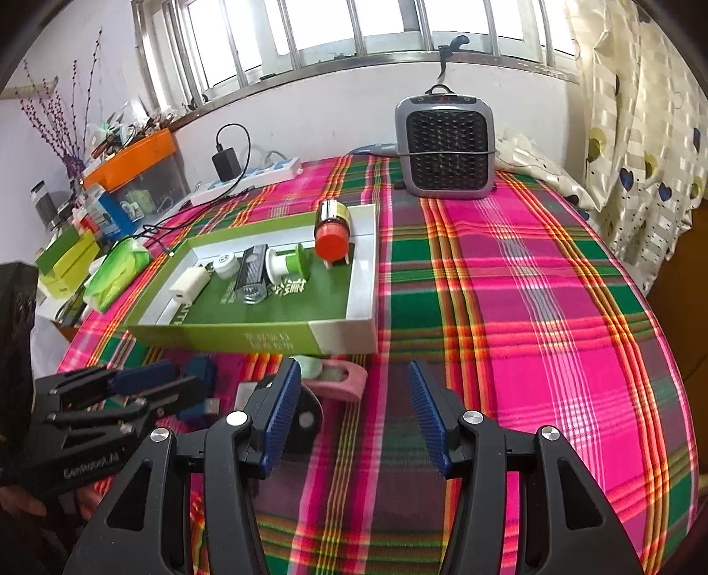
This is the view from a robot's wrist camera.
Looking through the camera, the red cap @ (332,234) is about 20.7 centimetres away.
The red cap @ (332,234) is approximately 2.6 centimetres in width.
